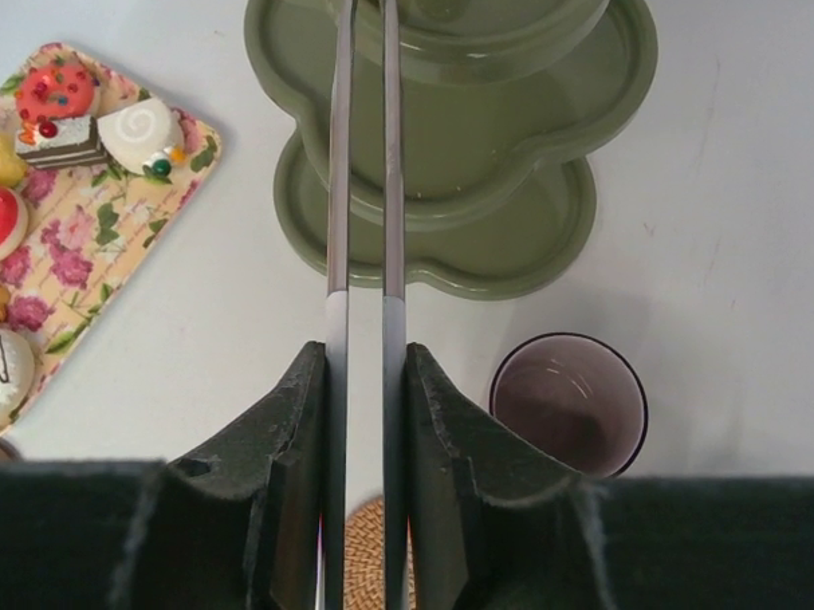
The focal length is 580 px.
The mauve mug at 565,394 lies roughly 0.29m from the fingertips.
